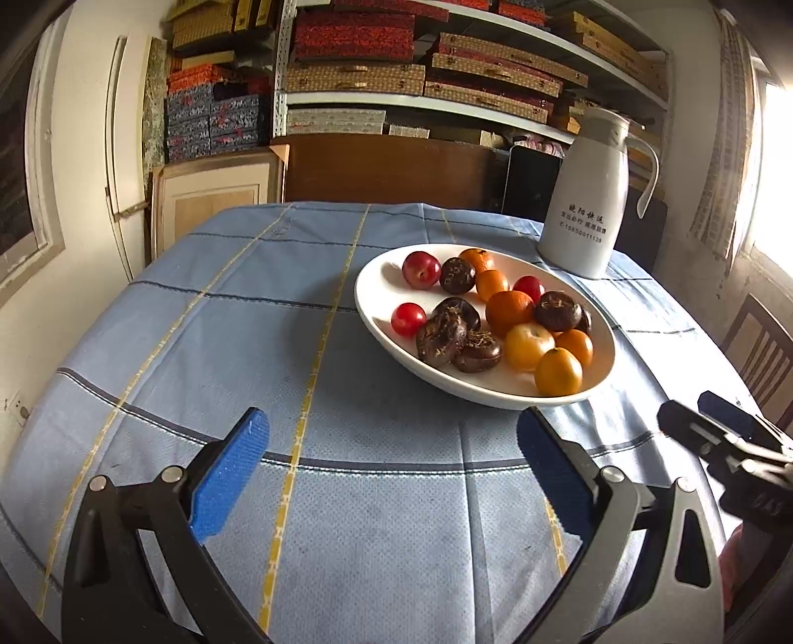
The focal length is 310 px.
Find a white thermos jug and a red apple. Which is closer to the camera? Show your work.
White thermos jug: at (590, 190), depth ≈ 37.8 cm
Red apple: at (420, 269), depth ≈ 30.7 cm
Depths: 30.7 < 37.8
Closer: red apple
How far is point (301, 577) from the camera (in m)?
0.109
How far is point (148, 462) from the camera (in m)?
0.138
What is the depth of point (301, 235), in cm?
45.0
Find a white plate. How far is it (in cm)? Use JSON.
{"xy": [381, 287], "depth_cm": 29.8}
